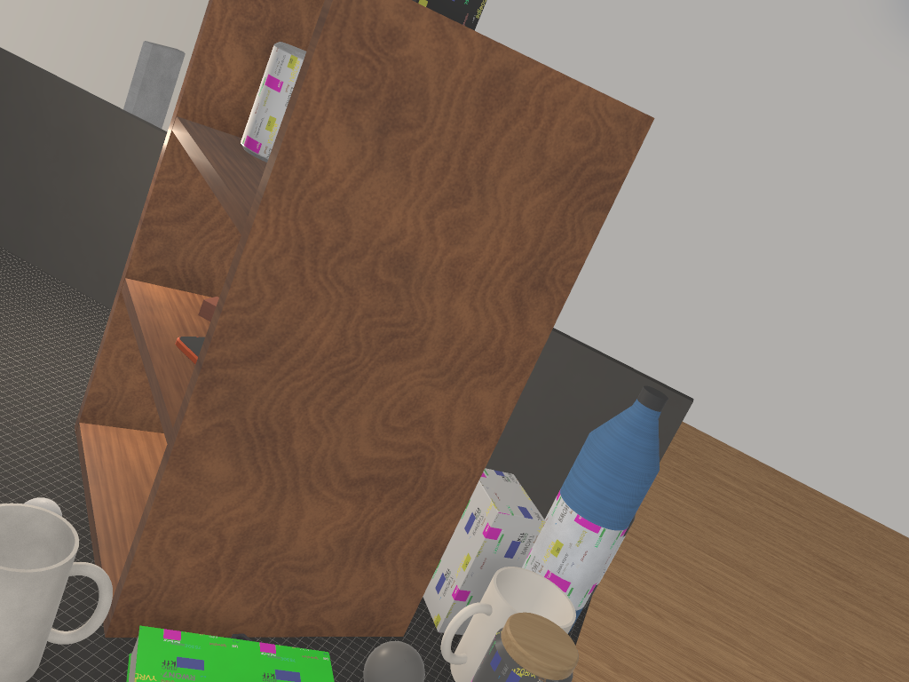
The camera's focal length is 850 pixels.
I want the depth gap: how far behind the mug at [39, 588] is the box at [483, 546]?
A: 46.3 cm
B: 27.6 cm
B
Distance from camera to the bottle at [599, 499] minus distance to point [204, 477]: what is it?
A: 45.6 cm
B: 25.1 cm
B
Measure how far the jar at [529, 653] and the bottle at [599, 499] are from each other.
A: 51.7 cm
B: 12.9 cm
C: 25.8 cm
C
Can you measure point [500, 305] to the mug at [39, 588]?
A: 6.9 cm
B: 12.6 cm
C: 23.0 cm
D: 41.9 cm
D
Where along the depth axis is the jar at [529, 653], counting from the camera?
A: 48.3 cm
B: 32.2 cm
C: 21.5 cm
D: 72.3 cm
D
Can you tell how far point [424, 597] is from the camera?
A: 141.1 cm
B: 96.3 cm
C: 303.0 cm
D: 206.8 cm
B
For my depth test, please say which of point [381, 38] and point [601, 525] is the farther object.
A: point [601, 525]
B: point [381, 38]
A
How far is point [486, 635] from where the picture was taken?
A: 44.1 cm
B: 83.3 cm
C: 23.4 cm
D: 12.4 cm
B
